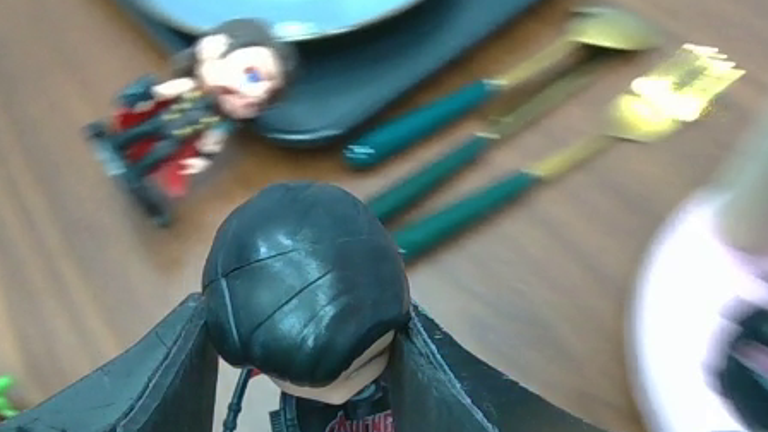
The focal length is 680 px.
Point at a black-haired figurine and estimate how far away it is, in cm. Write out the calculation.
Location: (170, 122)
Edge pixels: (121, 181), (272, 31)
Size in pixels = sqrt((272 - 121)^2 + (181 - 31)^2) = 213 px
Real size ≈ 9.3 cm
Depth = focal length * real size / size in pixels = 680 * 9.3 / 213 = 29.7 cm
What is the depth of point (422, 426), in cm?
9.8
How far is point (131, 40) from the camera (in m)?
0.396
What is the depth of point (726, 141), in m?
0.316
